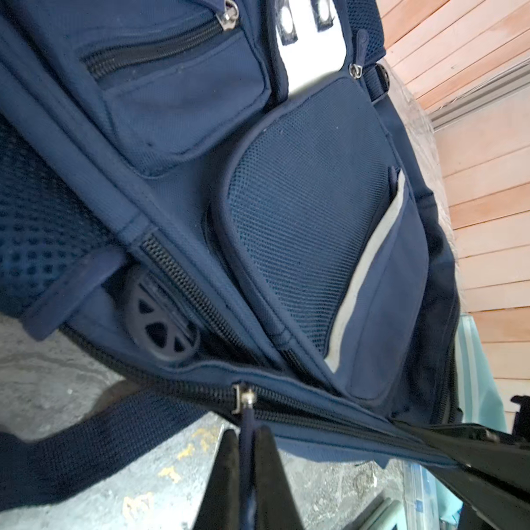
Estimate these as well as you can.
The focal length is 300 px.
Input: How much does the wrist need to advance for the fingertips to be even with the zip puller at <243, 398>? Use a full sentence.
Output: Counting only the direction the gripper points, the zip puller at <243, 398> is ahead of the jaw tips by 14 millimetres.
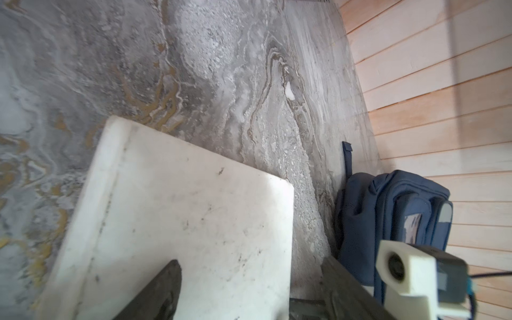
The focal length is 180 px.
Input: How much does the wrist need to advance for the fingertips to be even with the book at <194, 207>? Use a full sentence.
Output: Counting only the direction the gripper points, the book at <194, 207> is ahead of the jaw tips by 21 millimetres.
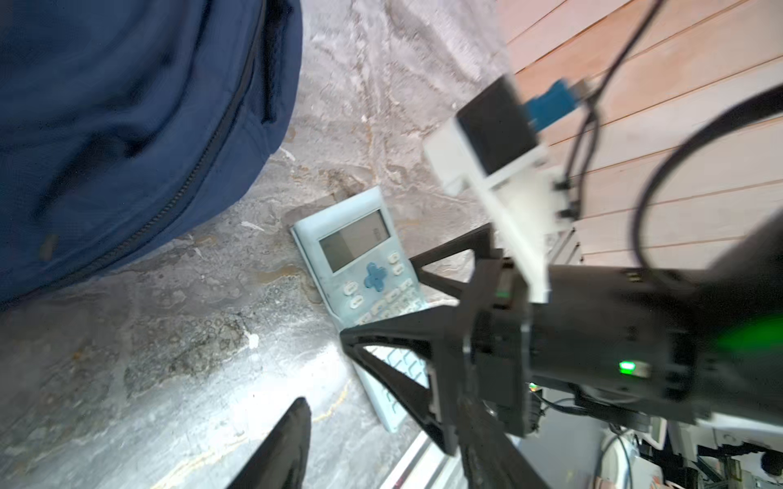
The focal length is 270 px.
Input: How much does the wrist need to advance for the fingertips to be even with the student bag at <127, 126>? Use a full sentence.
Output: Counting only the direction the gripper points, the student bag at <127, 126> is ahead of the jaw tips by 22 millimetres.
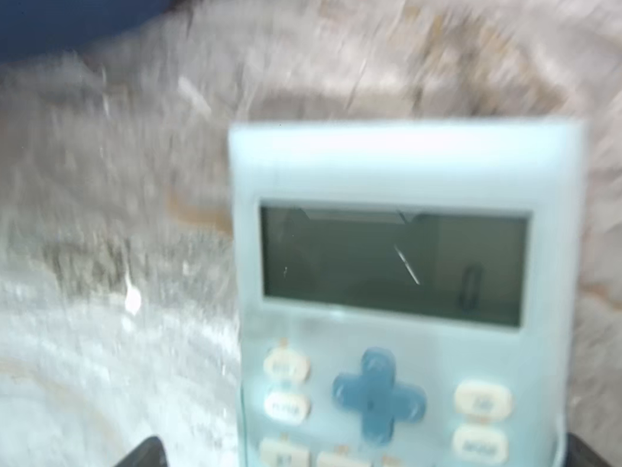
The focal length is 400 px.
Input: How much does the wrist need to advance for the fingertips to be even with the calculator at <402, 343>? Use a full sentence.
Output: Counting only the direction the gripper points, the calculator at <402, 343> is ahead of the jaw tips by 6 millimetres.
